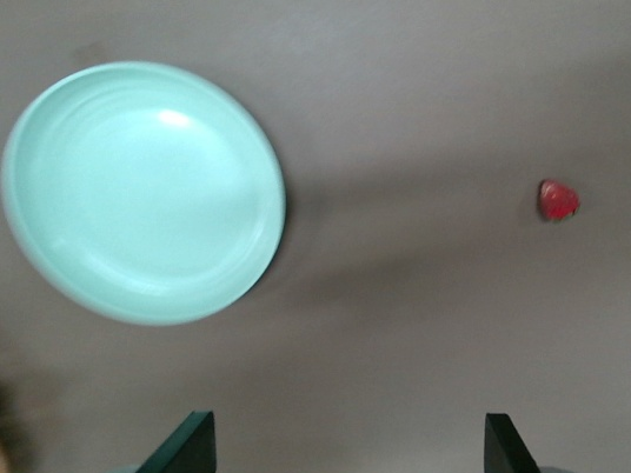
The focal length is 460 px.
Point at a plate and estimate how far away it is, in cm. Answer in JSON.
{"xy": [145, 188], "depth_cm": 36.1}
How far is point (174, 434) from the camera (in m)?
0.131
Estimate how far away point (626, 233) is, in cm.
41.8
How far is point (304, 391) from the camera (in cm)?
42.9
